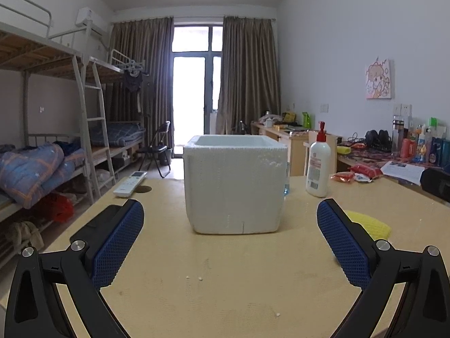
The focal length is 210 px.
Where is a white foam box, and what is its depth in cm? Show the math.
Location: (234, 176)
Opposite edges: (184, 184), (284, 184)
Span in pixels = 284 - 184 = 100 px
Physical span ≈ 16.8 cm
Depth = focal length * physical span / span in pixels = 210 * 16.8 / 100 = 35.3 cm
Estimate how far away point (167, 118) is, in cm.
368.8
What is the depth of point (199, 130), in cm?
395.0
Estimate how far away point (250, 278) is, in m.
0.24
